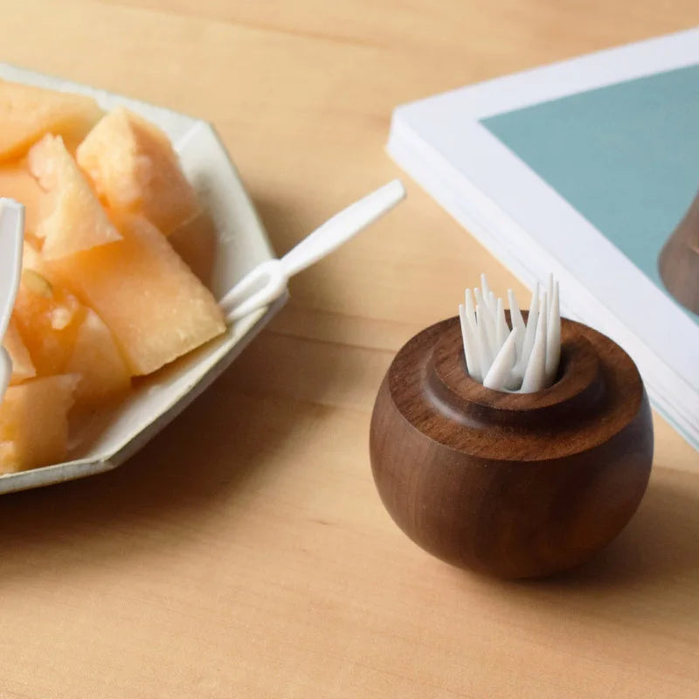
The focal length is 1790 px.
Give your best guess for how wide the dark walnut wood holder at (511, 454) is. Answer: approx. 6.8 cm
